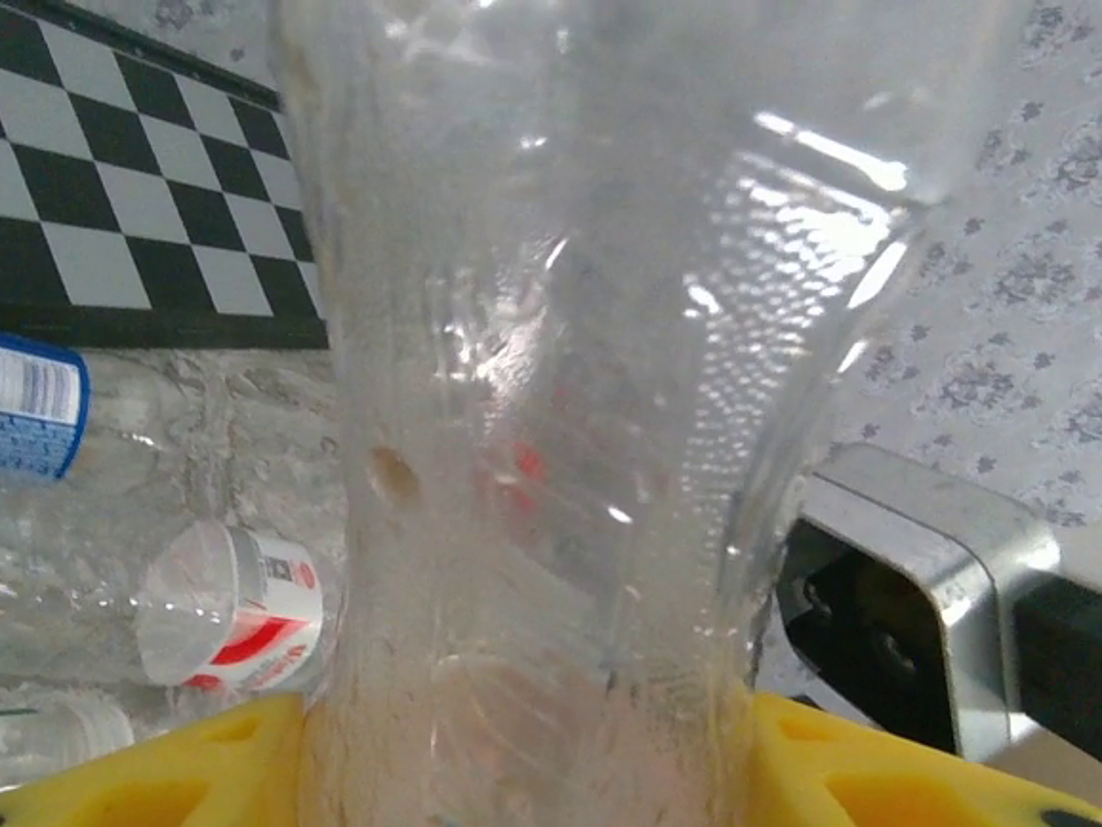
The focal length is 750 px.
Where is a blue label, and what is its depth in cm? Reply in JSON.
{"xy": [23, 414], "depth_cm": 26.5}
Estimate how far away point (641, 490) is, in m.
0.08
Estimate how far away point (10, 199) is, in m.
0.31
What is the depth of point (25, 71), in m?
0.34
